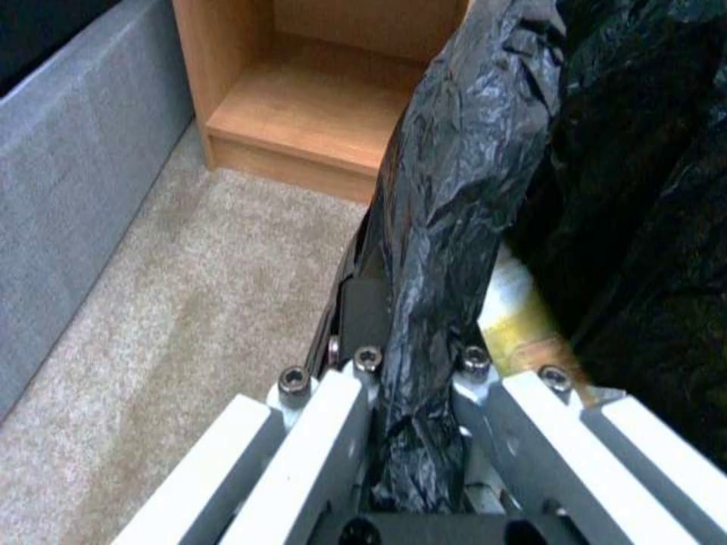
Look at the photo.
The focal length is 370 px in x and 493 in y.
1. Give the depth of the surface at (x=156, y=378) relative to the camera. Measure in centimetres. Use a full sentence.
From where the picture was taken, the surface at (x=156, y=378) is about 44.2 cm away.
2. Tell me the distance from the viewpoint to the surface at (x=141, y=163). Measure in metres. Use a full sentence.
The estimated depth of the surface at (x=141, y=163) from the camera is 0.567 m.
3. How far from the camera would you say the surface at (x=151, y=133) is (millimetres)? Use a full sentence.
The surface at (x=151, y=133) is at a depth of 585 mm.
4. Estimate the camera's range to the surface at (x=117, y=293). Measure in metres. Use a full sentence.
From the lens, the surface at (x=117, y=293) is about 0.499 m away.
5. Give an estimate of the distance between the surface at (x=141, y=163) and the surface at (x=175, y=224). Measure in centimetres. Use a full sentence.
The segment joining the surface at (x=141, y=163) and the surface at (x=175, y=224) has a length of 8.5 cm.
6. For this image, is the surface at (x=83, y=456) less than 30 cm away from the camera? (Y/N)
N
